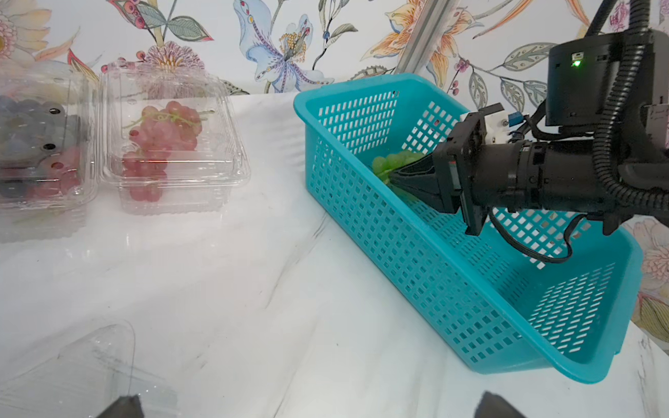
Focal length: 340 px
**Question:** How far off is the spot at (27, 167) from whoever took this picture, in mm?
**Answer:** 241

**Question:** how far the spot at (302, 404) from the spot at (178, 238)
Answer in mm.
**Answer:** 185

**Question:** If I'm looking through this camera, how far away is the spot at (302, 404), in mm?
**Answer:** 270

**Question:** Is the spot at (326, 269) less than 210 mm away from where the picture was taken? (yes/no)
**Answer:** no

